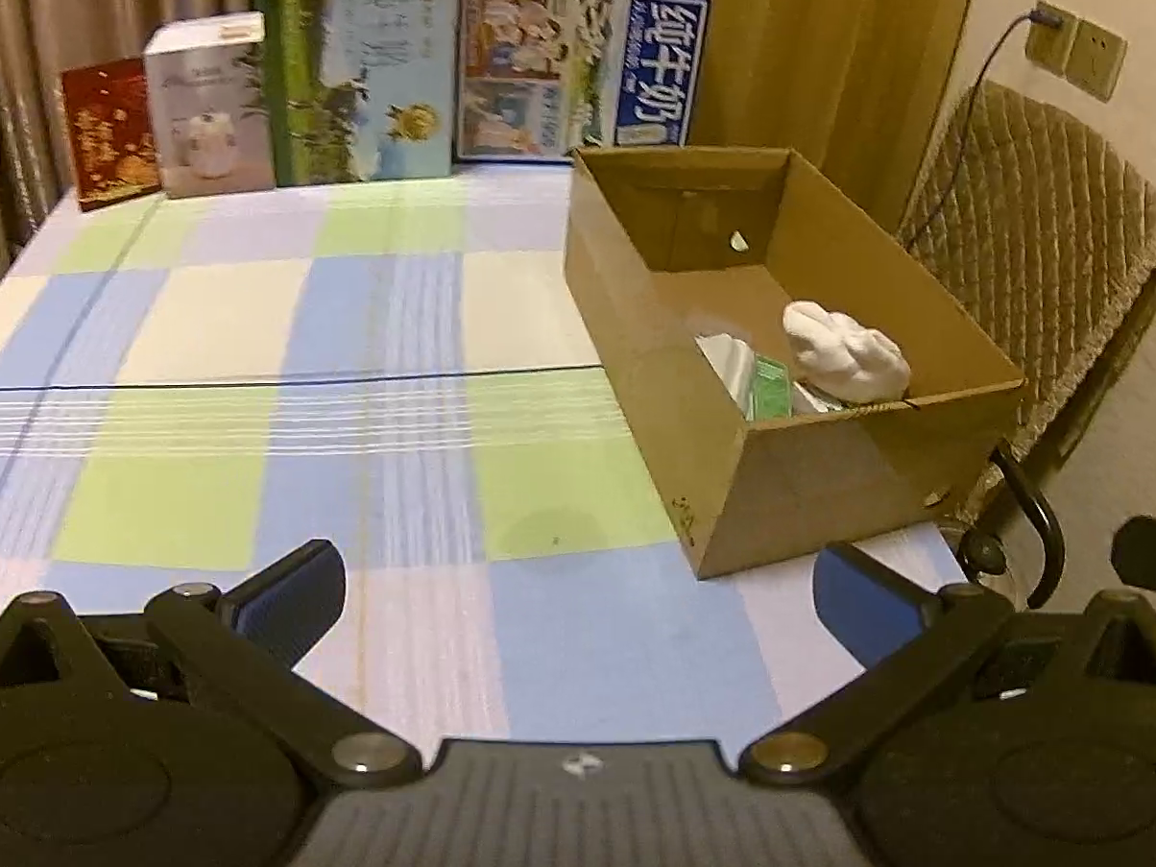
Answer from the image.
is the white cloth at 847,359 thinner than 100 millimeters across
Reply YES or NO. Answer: YES
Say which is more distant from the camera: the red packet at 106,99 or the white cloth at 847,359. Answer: the red packet
